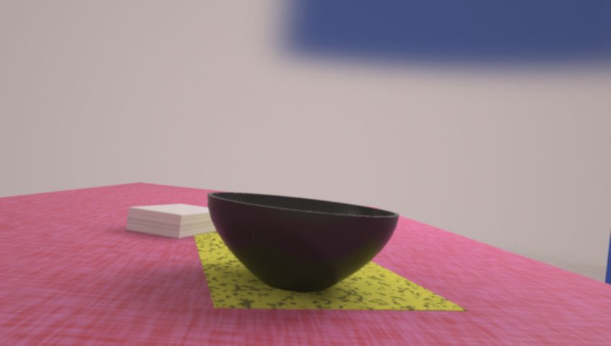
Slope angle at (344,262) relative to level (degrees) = 51 deg
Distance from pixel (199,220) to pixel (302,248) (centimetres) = 33.1cm
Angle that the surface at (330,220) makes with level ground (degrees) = 82 deg
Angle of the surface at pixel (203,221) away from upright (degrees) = 0 deg
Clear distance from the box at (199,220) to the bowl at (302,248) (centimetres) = 14.4cm
